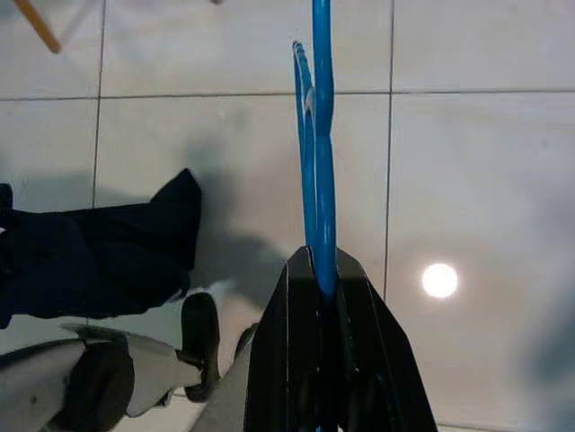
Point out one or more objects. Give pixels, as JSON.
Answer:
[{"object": "hanger", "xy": [317, 153]}]

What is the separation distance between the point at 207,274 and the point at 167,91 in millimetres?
387

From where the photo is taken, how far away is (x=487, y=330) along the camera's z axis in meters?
0.647

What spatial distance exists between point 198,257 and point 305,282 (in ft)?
2.213

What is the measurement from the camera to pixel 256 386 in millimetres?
65

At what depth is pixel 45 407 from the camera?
0.291 m

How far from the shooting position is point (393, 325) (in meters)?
0.073

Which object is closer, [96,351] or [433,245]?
[96,351]

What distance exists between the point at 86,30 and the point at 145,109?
0.243 metres

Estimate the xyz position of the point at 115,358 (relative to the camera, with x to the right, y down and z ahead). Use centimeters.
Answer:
(-17.6, 15.2, 36.3)

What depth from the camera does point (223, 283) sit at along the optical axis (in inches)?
28.15

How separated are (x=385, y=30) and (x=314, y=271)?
2.389ft

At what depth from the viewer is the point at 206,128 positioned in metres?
0.735

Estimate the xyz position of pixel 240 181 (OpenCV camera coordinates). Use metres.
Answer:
(-0.097, -0.053, 0.717)

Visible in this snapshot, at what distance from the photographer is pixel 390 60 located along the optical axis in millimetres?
691

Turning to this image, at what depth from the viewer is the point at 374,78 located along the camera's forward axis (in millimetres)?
692

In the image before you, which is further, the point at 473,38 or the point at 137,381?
the point at 473,38

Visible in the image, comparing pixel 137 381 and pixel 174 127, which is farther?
pixel 174 127
